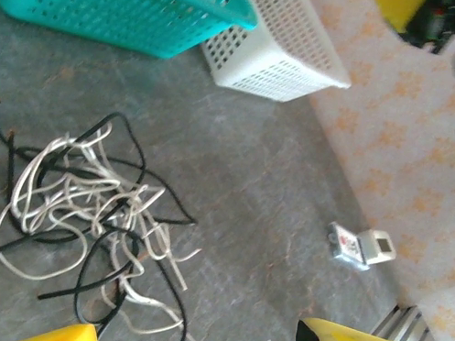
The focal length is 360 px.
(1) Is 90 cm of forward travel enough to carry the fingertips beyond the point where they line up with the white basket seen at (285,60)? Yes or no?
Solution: Yes.
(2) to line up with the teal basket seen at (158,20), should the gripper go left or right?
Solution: Left.
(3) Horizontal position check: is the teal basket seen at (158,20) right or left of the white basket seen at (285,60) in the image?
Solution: Left.
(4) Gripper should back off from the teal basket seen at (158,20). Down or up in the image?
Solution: Down.
